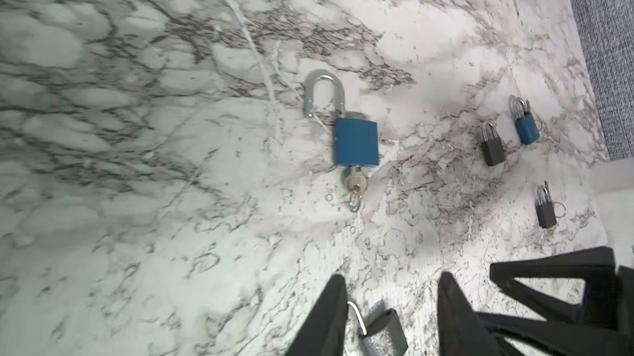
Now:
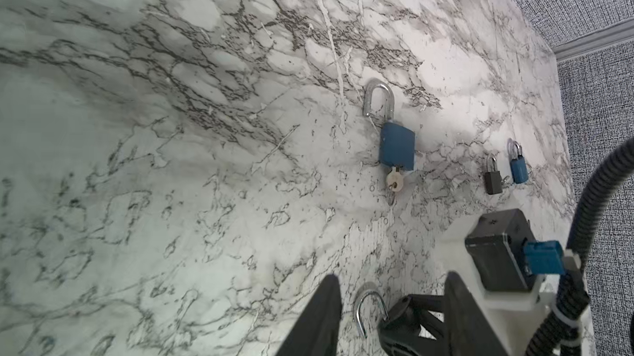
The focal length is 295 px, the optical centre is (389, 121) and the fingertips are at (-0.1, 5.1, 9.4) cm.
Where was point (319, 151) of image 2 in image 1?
[249, 173]
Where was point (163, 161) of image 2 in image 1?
[28, 237]
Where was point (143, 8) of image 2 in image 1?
out of view
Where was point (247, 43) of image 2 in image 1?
[128, 69]
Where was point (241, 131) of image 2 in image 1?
[135, 176]
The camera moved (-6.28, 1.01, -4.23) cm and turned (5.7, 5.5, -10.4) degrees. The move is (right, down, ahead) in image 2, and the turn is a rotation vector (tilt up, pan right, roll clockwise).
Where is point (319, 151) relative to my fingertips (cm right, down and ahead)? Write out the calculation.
In image 1: (249, 173)
Lens distortion: small
Corrected for the turn = (249, 173) rotated by (-5.7, -5.5, 10.4) degrees = (199, 176)
Shift in x = 199 − 319 = -120 px
Pixels from centre = 199 − 389 = -190 px
Depth = (focal length × move right − pixels from centre × move ahead) ÷ shift = (295 × (-6.28) − (-190) × (-4.23)) ÷ (-120) = (-1852.6 − 803.7) ÷ (-120) = -2656.3 ÷ (-120) = 22.1 cm
Right of the camera ≈ -5.3 cm
Down from the camera ≈ 2.1 cm
Offset = (right, down, depth) − fingertips = (-5.3, 2.1, 22.1) − (-0.1, 5.1, 9.4) = (-5.2, -3.0, 12.7) cm
Between the fingers? no
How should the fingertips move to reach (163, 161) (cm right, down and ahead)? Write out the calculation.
In image 1: (28, 237)
Lens distortion: small
Corrected for the turn = (28, 237) rotated by (-5.7, -5.5, 10.4) degrees = (-91, 208)
Shift in x = -91 − 163 = -254 px
Pixels from centre = -91 − 389 = -480 px
Depth = (focal length × move right − pixels from centre × move ahead) ÷ shift = (295 × (-6.28) − (-480) × (-4.23)) ÷ (-254) = (-1852.6 − 2030.4) ÷ (-254) = -3883 ÷ (-254) = 15.3 cm
Right of the camera ≈ -11.8 cm
Down from the camera ≈ 1.9 cm
Offset = (right, down, depth) − fingertips = (-11.8, 1.9, 15.3) − (-0.1, 5.1, 9.4) = (-11.7, -3.2, 5.9) cm
Between the fingers? no
